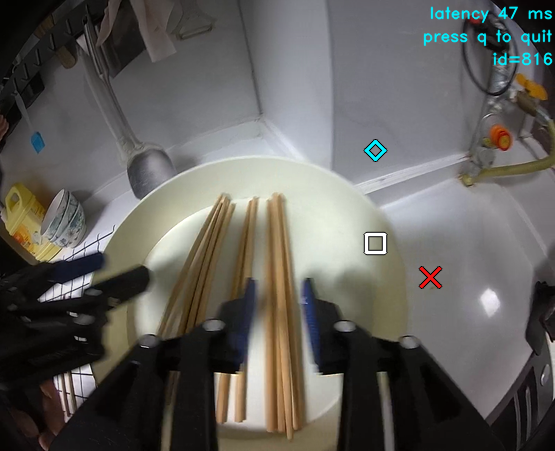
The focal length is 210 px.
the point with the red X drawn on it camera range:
19 cm
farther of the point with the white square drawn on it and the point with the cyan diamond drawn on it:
the point with the cyan diamond drawn on it
